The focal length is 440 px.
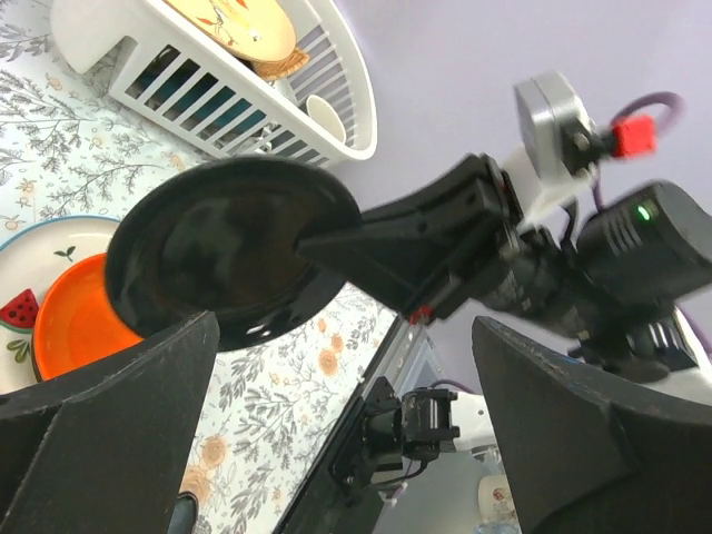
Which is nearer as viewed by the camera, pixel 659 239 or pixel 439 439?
pixel 659 239

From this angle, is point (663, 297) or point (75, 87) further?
point (75, 87)

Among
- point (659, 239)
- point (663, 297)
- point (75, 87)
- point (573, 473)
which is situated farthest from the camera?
point (75, 87)

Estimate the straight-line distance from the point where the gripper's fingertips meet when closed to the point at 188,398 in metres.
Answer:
0.054

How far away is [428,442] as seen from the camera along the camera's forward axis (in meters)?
0.541

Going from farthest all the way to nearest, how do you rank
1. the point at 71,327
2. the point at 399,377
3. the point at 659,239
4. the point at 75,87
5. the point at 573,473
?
the point at 399,377 > the point at 75,87 > the point at 71,327 > the point at 659,239 > the point at 573,473

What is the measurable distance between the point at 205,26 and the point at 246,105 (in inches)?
3.97

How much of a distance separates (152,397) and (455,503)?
31.70 inches

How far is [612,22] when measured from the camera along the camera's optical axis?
54.2 centimetres

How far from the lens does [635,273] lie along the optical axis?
0.798 feet

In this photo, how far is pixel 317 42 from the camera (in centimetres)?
69.8

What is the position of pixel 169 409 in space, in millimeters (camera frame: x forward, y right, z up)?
(111, -46, -36)

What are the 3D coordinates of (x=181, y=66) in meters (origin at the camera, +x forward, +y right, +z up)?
(0.439, -0.168, 0.208)

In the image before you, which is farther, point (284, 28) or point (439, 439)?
point (284, 28)

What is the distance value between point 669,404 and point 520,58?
646 mm

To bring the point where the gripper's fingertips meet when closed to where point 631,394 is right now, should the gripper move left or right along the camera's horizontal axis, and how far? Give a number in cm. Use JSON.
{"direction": "right", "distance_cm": 5.4}

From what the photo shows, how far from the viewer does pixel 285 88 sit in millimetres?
722

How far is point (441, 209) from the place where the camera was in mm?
249

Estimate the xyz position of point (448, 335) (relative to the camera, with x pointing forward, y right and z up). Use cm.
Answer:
(86.8, 20.2, -12.8)

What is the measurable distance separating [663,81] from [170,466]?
2.248 feet

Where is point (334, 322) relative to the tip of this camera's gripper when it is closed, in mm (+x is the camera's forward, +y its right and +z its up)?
(526, -19, -61)

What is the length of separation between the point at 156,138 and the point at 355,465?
49.4 cm

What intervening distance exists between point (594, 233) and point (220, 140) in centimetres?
44.0

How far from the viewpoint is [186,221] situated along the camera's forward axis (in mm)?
222

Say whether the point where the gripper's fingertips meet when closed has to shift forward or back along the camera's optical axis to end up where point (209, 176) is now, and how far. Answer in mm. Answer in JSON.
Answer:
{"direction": "forward", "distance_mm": 54}

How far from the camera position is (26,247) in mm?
352

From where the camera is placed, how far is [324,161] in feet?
1.898
